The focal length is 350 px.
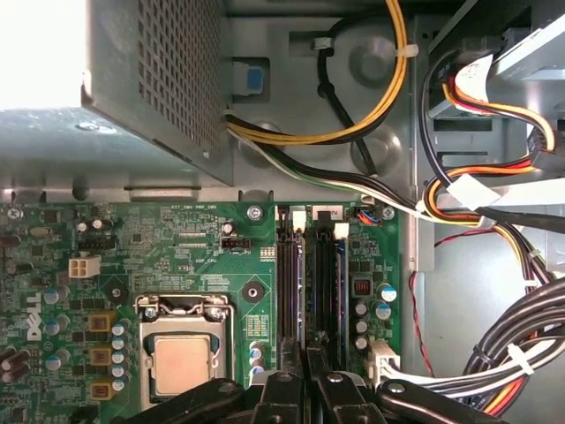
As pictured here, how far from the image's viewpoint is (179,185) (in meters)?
0.189

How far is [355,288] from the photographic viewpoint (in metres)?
0.184

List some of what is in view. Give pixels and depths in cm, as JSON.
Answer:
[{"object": "CPU socket", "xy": [180, 359], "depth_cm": 18.5}, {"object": "rigid green motherboard", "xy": [177, 238], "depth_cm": 19.1}]

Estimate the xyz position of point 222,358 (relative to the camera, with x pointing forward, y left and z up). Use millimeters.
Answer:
(186, 31, -75)

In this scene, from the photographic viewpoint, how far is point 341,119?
19.9 cm

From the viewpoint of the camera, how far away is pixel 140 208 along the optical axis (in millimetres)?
191

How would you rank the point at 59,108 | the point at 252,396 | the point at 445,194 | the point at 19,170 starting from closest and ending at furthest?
the point at 59,108, the point at 252,396, the point at 19,170, the point at 445,194

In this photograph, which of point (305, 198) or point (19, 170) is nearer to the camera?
point (19, 170)

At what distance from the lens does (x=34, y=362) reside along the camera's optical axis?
0.190 metres

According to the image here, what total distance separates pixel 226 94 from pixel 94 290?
5.01 inches

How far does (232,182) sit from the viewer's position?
0.196 metres

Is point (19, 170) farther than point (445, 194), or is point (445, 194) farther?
point (445, 194)

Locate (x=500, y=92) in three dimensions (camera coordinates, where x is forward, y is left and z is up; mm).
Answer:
(147, -93, 53)

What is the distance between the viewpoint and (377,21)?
198 millimetres

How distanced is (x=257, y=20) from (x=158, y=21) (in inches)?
5.49

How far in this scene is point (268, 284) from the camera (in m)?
0.190

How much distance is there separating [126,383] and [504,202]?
19.9 cm

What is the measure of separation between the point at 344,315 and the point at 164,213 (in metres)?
0.110
